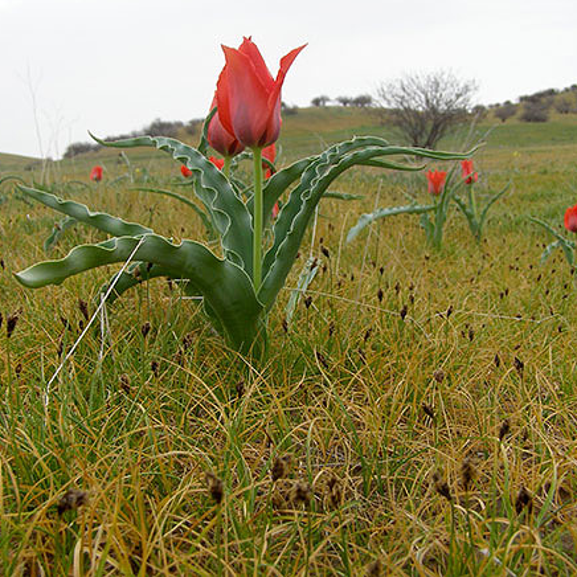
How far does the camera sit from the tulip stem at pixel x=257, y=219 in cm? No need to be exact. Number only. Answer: 36
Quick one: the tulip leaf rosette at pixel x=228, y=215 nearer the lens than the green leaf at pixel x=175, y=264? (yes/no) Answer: No.
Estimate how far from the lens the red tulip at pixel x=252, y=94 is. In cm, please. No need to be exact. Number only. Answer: 34
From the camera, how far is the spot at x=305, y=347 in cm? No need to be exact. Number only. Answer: 39
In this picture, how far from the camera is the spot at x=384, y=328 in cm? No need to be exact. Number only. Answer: 43
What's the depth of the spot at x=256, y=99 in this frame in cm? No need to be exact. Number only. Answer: 34
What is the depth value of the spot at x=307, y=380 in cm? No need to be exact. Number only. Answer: 37
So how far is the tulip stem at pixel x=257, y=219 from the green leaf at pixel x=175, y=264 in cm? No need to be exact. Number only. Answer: 6
